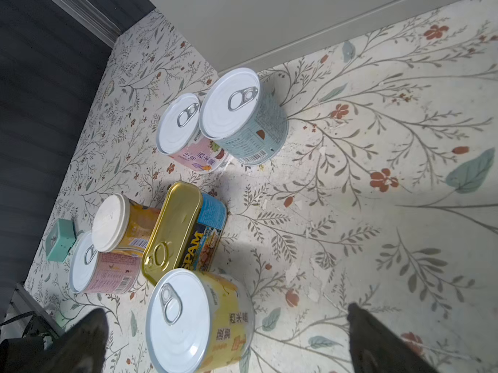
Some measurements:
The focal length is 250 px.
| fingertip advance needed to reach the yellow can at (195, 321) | 60 mm |
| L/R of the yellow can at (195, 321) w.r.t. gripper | left |
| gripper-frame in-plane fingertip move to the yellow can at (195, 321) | left 24 mm, down 84 mm |
